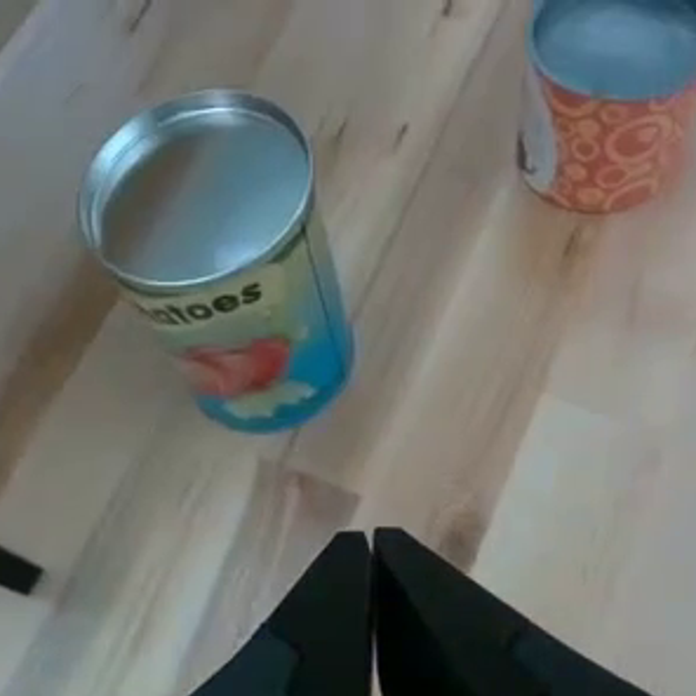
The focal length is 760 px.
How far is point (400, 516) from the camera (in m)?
0.265
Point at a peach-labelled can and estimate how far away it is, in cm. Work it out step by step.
Location: (621, 50)
Opposite edges: (525, 106), (694, 106)
Apparent size = 694 - 525 = 169 px
Actual size ≈ 5.5 cm
Distance from the camera = focal length · actual size / apparent size = 760 · 5.5 / 169 = 24.7 cm
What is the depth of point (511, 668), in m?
0.065
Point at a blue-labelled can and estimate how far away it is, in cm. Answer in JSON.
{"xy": [203, 231], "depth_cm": 20.4}
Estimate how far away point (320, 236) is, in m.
0.222
